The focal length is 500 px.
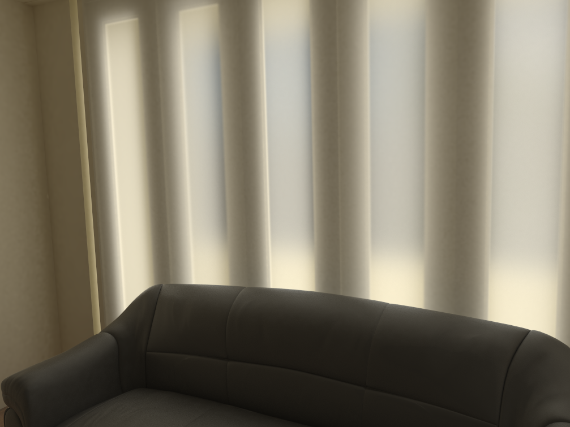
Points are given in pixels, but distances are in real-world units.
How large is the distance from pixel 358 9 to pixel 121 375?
214 cm

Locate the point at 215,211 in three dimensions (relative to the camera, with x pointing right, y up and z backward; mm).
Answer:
(-387, 13, -2811)

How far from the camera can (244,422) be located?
2109 mm

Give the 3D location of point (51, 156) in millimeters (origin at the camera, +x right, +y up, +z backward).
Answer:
(-1587, 389, -3412)

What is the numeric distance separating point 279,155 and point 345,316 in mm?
902

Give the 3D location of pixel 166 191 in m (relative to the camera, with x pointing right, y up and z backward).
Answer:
(-0.70, 0.13, -2.96)

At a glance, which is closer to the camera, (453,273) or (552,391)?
(552,391)

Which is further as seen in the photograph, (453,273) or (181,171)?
(181,171)

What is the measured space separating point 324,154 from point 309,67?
43 cm

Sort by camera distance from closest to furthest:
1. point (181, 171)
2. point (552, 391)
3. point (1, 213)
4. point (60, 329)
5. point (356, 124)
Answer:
point (552, 391)
point (356, 124)
point (181, 171)
point (1, 213)
point (60, 329)

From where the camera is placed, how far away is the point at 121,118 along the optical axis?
305cm

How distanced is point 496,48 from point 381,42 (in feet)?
1.61

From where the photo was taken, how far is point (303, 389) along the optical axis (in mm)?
2159

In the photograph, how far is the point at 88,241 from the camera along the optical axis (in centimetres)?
336

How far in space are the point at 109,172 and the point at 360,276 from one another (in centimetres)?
172

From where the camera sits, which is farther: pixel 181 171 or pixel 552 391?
pixel 181 171

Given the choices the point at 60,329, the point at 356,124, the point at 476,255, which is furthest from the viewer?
the point at 60,329

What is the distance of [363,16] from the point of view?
7.55ft

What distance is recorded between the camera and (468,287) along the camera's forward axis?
223 cm

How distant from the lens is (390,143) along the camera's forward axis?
7.59 ft

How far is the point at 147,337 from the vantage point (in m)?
2.61

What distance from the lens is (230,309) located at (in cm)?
240

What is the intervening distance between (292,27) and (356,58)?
37 centimetres
